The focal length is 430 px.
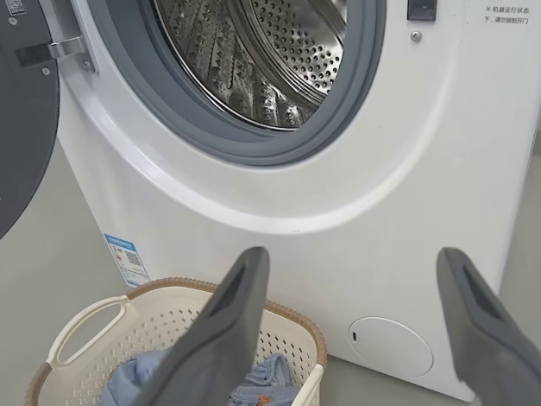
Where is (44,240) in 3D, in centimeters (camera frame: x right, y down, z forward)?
(-45.6, 7.5, 94.5)

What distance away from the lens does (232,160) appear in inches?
19.27

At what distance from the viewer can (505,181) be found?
12.11 inches

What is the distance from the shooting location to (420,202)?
36.2 centimetres

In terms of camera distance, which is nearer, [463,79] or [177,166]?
[463,79]

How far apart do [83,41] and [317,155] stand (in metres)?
0.292

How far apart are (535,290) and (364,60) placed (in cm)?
51.2

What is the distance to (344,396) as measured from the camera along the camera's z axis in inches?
21.12

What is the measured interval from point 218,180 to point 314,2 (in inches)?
13.95

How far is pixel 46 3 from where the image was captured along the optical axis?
1.536 ft

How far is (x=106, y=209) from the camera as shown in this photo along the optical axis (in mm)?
653

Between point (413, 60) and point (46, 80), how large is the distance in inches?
15.36

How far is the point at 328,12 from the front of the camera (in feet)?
2.180

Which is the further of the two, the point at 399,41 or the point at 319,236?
the point at 319,236

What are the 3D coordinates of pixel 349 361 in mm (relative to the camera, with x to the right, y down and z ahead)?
(104, 212, 573)

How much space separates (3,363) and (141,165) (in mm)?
382

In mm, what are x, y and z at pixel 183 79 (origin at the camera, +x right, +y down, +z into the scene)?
(-105, -151, 536)

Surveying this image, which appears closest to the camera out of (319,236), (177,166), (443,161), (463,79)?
(463,79)

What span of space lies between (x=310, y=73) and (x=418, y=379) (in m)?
0.501

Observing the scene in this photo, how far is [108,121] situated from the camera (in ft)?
1.806

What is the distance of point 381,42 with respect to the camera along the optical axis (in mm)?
324

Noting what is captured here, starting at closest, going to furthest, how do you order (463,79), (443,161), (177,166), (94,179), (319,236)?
(463,79), (443,161), (319,236), (177,166), (94,179)

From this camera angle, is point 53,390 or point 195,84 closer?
point 53,390
